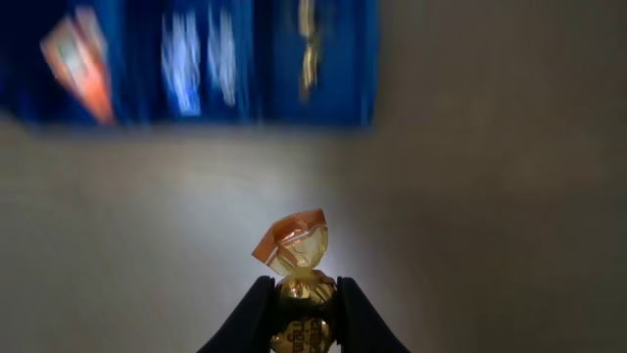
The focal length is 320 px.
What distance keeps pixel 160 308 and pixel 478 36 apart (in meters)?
0.406

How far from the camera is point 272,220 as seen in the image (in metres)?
0.310

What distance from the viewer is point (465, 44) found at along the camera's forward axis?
30.9 centimetres

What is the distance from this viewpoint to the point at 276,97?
30.5cm

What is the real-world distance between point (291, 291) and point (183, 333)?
282 millimetres

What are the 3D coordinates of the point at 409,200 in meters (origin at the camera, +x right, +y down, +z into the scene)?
(0.095, 0.020, 0.309)

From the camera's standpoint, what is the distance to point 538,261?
1.015ft

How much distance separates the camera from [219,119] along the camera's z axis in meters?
0.286

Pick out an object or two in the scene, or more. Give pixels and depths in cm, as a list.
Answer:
- tray (196,108): 28.2 cm
- gold-wrapped candy (297,249): 9.0 cm

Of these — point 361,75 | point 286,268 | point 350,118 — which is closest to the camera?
point 286,268

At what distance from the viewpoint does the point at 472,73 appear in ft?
1.015

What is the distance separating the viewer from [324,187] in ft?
1.015

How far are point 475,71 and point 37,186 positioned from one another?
441mm

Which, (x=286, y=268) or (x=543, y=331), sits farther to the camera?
(x=543, y=331)

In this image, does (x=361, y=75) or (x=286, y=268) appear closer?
(x=286, y=268)

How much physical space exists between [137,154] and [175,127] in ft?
0.149

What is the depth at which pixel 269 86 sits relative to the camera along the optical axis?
0.985ft

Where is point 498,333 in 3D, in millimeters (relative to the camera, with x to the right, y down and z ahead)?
(181, 150, 309)
